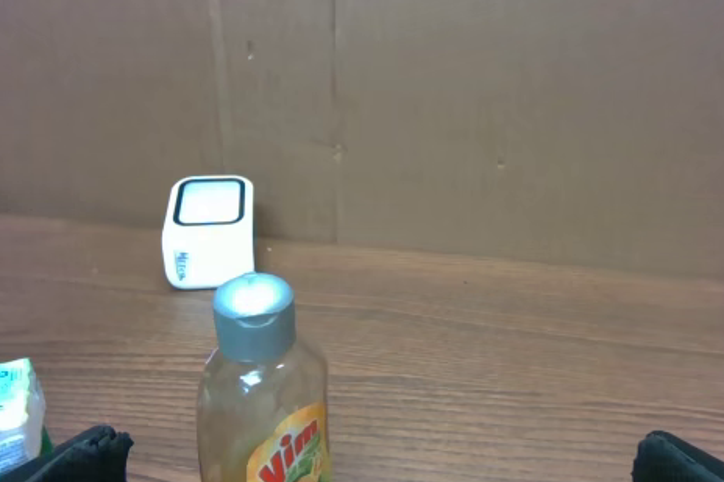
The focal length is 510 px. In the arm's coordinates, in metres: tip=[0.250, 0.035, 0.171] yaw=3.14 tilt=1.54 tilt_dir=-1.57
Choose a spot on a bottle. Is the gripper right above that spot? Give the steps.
Bottle: pixel (261, 398)
Where the gripper would land: below the image
Offset right in the image: about -0.051 m
Offset up in the image: about 0.085 m
Image right, in the arm's axes = (cos(yaw), sin(yaw)) = (cos(3.14), sin(3.14)) = (-1.000, 0.002)
Image up, in the arm's axes = (-sin(yaw), cos(yaw)) = (-0.002, -1.000)
Move = offset right * image right + offset up * image up = -0.051 * (-1.000, 0.002) + 0.085 * (-0.002, -1.000) = (0.051, -0.085) m
Target = tip + move = (0.250, 0.035) + (0.051, -0.085) = (0.301, -0.050) m
Distance to move = sqrt(0.051^2 + (-0.085)^2) = 0.099 m
Lined up (within 0.02 m)? 0.099 >= 0.02, so no
